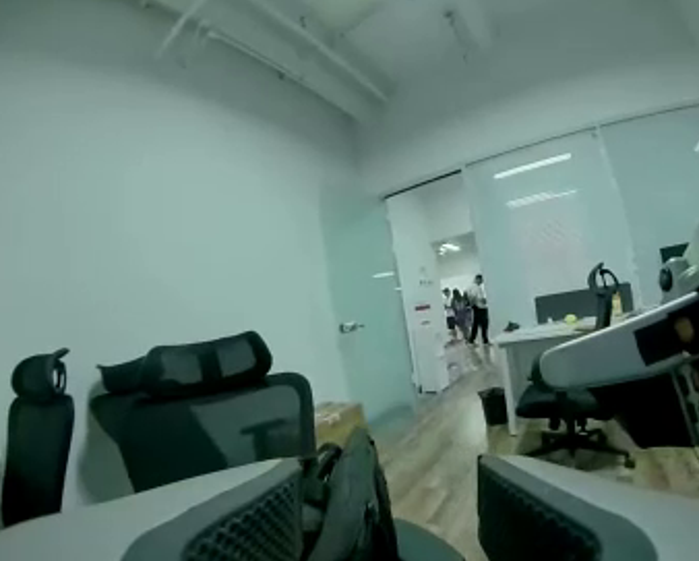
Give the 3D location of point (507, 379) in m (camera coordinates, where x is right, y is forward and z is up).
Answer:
(1.170, 2.074, -0.736)

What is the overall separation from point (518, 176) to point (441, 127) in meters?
0.977

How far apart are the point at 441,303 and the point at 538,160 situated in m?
2.185

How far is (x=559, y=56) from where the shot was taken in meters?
2.267

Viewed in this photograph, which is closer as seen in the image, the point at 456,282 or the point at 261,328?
the point at 261,328

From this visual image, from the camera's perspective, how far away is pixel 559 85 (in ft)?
7.515

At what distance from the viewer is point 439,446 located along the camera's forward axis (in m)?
2.210

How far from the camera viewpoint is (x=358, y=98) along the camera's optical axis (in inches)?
129.90

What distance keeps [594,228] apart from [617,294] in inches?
23.88

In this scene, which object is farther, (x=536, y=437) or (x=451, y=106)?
(x=451, y=106)

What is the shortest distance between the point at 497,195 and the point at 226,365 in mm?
2731

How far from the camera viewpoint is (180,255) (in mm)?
1797

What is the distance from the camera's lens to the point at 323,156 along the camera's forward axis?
119.69 inches

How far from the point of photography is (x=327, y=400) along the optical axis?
2.417 meters

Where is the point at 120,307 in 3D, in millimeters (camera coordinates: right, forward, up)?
(-1182, 1464, -119)

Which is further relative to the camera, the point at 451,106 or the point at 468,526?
the point at 451,106

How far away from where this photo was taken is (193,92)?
6.650ft

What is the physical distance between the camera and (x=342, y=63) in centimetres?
266.6

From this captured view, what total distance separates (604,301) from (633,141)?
6.076ft

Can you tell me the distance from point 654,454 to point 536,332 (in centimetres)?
112.6

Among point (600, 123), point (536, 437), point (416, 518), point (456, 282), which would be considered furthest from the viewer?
point (456, 282)

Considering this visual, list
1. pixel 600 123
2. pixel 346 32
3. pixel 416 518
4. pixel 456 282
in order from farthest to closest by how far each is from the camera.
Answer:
pixel 456 282, pixel 346 32, pixel 600 123, pixel 416 518

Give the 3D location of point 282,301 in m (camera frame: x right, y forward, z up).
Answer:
(-0.499, 2.320, -0.150)
